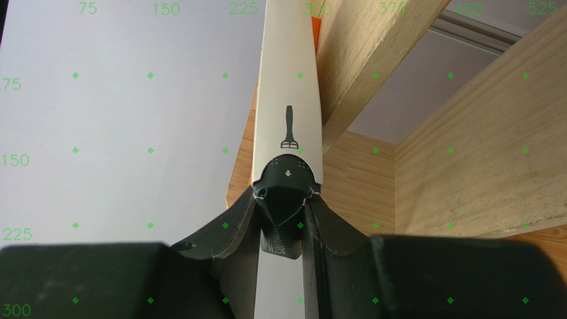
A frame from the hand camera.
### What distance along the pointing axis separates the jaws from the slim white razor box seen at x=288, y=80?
about 4.4 cm

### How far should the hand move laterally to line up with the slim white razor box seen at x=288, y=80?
0.5 cm right

